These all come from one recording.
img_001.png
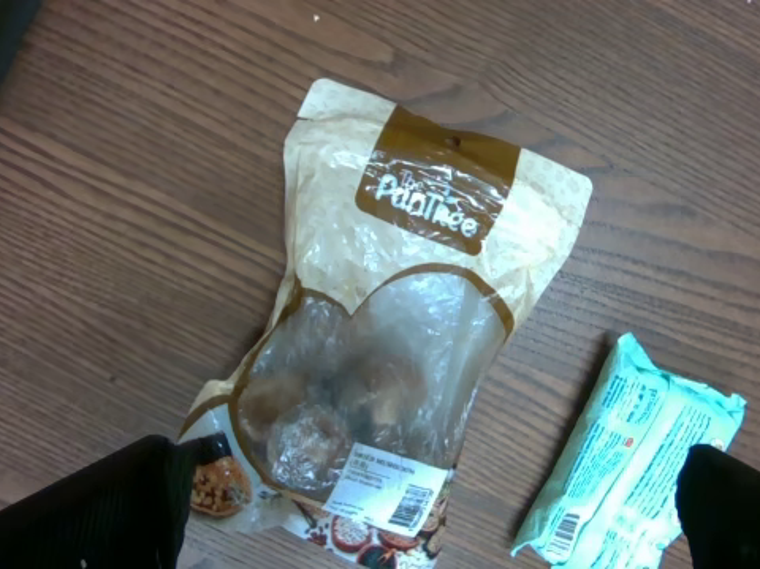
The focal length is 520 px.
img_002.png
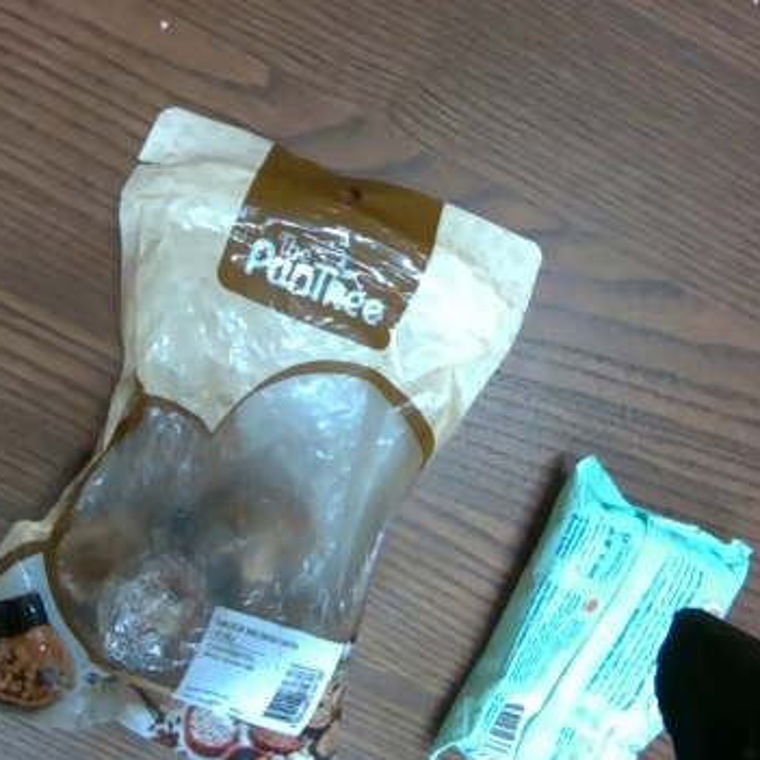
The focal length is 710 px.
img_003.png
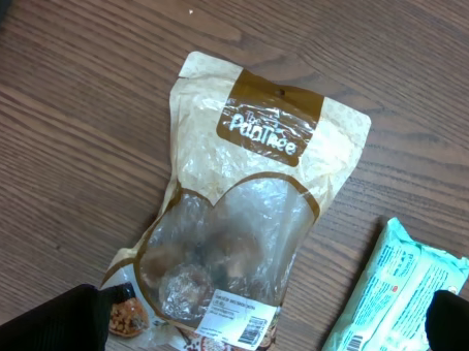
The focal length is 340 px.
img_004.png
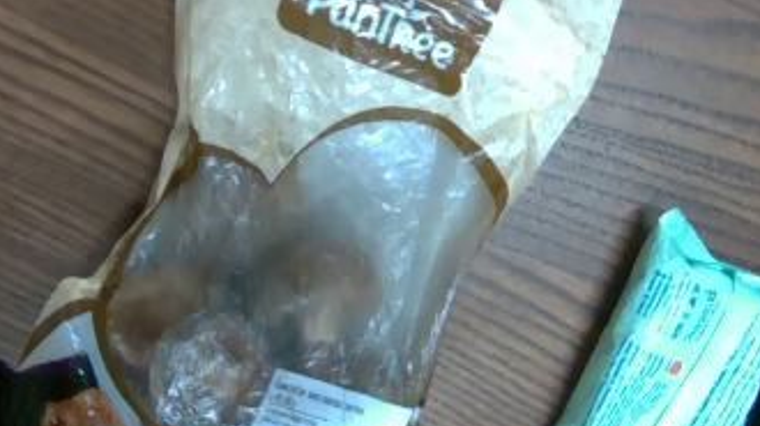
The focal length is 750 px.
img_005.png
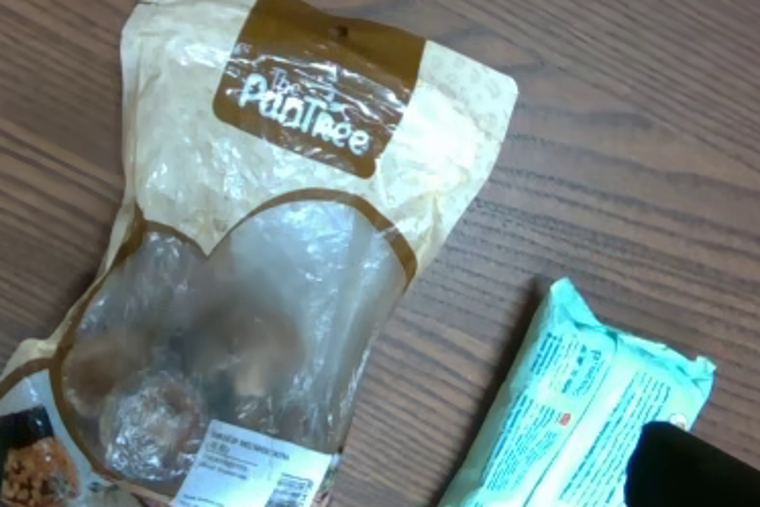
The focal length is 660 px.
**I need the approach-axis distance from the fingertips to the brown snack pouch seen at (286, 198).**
15.8 centimetres

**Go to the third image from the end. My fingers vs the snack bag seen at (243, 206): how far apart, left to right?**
1.5 centimetres to the left

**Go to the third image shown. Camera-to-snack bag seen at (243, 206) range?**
24.6 centimetres

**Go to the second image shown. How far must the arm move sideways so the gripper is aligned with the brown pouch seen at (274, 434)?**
1.5 centimetres to the left

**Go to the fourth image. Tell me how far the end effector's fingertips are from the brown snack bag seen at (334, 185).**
15.2 centimetres

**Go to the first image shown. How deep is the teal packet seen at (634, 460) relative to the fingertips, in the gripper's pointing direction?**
12.3 centimetres

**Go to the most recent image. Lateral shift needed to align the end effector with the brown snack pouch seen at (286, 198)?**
0.8 centimetres to the left

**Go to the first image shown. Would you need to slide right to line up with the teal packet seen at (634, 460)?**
yes

